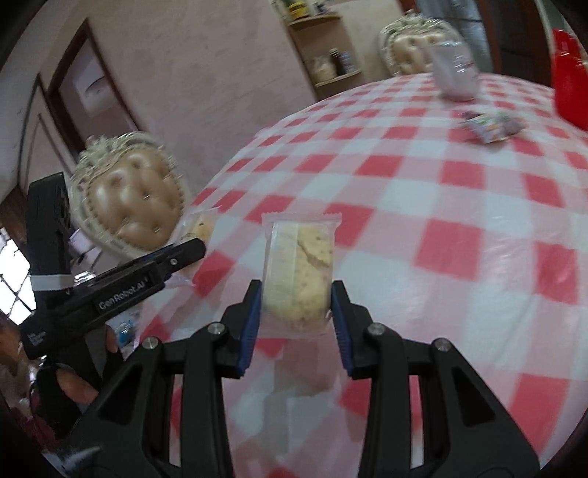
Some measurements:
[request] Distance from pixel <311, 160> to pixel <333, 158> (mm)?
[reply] Approx. 38 millimeters.
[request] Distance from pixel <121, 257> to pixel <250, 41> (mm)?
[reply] Approx. 1021 millimeters.
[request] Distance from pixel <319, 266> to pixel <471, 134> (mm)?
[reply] Approx. 329 millimeters.
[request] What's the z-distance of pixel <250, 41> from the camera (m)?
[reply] Approx. 0.745 meters.
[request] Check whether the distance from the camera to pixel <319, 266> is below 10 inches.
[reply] Yes.
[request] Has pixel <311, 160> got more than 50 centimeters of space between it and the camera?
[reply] No.
